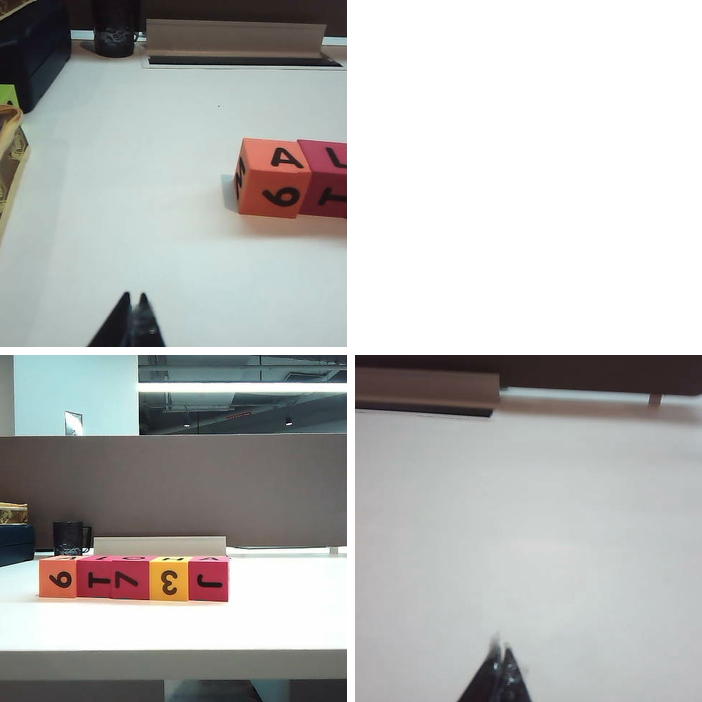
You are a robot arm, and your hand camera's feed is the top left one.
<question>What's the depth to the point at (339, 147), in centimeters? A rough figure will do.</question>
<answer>about 31 cm</answer>
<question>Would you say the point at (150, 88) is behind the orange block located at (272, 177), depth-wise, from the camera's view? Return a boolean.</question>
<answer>true</answer>
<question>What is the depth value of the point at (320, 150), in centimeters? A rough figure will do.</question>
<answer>about 30 cm</answer>
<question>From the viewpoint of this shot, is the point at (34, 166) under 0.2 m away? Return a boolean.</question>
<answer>false</answer>
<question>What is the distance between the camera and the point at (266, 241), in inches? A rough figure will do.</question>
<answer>about 11 in</answer>
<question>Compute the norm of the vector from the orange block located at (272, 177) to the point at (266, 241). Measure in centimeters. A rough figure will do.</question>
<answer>about 5 cm</answer>
